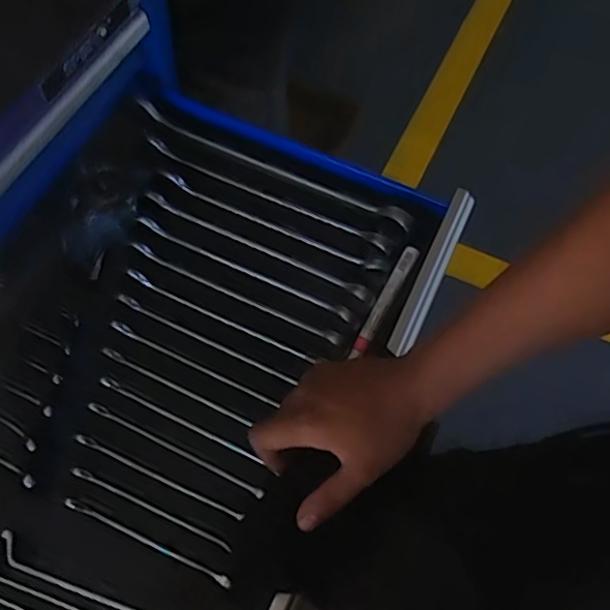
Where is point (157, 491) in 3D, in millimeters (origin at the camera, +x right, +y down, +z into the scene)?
(-122, 155, 492)

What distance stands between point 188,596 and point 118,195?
0.378 m

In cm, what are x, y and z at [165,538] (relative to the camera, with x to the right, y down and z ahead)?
(-11.2, 18.7, 47.7)

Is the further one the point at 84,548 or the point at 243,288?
the point at 243,288

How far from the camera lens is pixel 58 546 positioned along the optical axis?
0.467 metres

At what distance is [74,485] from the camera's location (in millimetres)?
484

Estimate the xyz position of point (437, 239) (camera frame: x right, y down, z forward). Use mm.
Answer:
(129, -64, 587)

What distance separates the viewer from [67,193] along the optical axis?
62.1 centimetres

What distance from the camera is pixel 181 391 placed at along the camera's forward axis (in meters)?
0.532

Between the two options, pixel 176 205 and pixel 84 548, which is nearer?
pixel 84 548

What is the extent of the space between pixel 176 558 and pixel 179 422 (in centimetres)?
11.0

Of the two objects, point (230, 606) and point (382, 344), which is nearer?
point (230, 606)

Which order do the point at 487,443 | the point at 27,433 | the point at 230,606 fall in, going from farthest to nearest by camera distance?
1. the point at 487,443
2. the point at 27,433
3. the point at 230,606

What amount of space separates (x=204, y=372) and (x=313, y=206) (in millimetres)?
210

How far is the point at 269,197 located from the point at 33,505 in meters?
0.363

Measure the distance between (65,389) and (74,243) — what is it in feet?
0.497

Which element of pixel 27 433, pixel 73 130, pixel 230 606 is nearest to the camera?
pixel 230 606

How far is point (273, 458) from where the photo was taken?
1.506ft

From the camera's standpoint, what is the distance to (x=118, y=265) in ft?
1.893

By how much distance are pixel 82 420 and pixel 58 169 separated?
0.279m

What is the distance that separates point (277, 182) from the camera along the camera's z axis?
63.7 centimetres

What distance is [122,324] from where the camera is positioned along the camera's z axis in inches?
21.57

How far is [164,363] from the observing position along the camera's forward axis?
1.778ft
